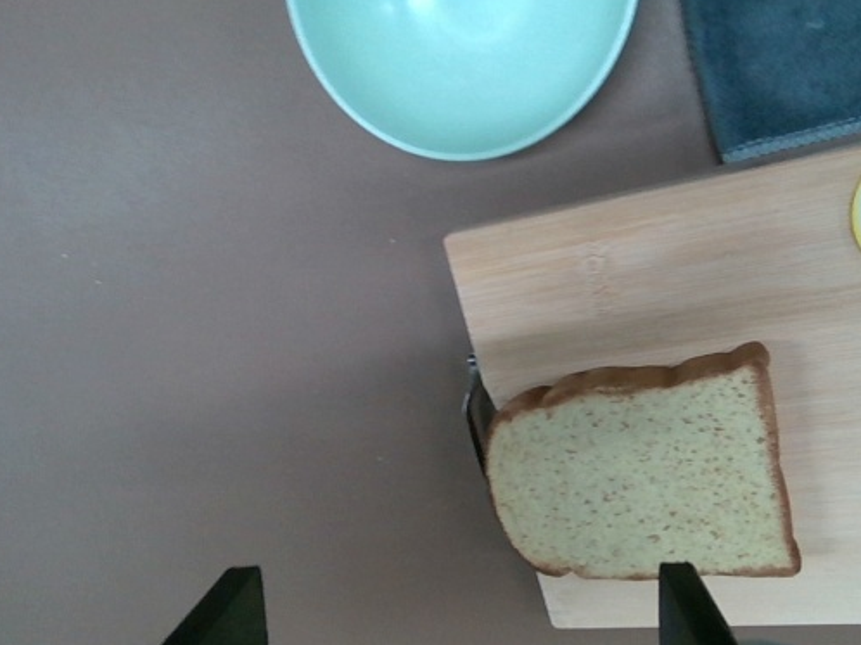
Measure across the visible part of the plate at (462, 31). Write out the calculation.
True size: about 12.6 cm
Edge pixels: (298, 36), (626, 36)
Size in pixels = 626 - 298 = 328 px
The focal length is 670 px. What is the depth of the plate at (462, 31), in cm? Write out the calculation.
Distance = focal length * true size / size in pixels = 670 * 12.6 / 328 = 25.7 cm
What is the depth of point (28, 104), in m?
0.357
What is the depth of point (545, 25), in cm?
26.6
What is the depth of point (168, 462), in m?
0.428
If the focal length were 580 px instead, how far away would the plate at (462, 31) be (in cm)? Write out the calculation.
Distance = focal length * true size / size in pixels = 580 * 12.6 / 328 = 22.3 cm
